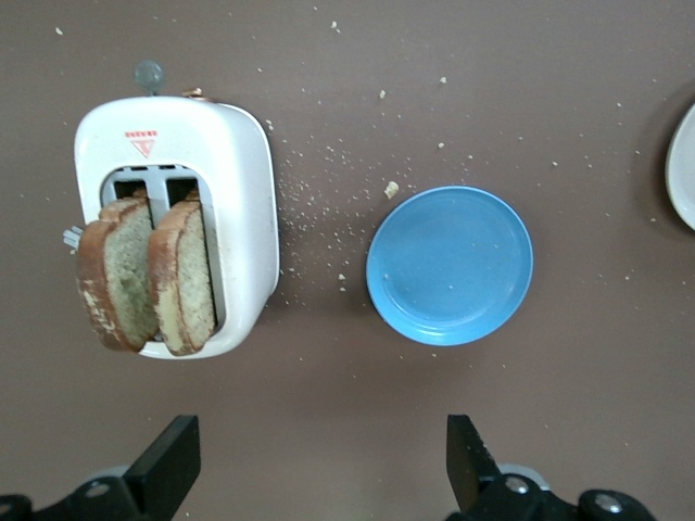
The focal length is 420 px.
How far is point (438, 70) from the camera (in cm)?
45.6
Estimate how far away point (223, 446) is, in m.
0.590
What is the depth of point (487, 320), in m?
0.524
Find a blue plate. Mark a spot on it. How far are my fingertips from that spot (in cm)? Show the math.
Where the fingertips would meet: at (324, 424), depth ≈ 16.4 cm
Blue plate: at (450, 261), depth ≈ 51.2 cm
Forward = object depth − fingertip depth = 51.2 − 16.4 = 34.8 cm
Right of the fingertips ≈ 13.1 cm
Down from the fingertips ≈ -6.7 cm
Distance = √(forward² + right² + down²) = √(34.8² + 13.1² + (-6.7)²) = 37.8 cm
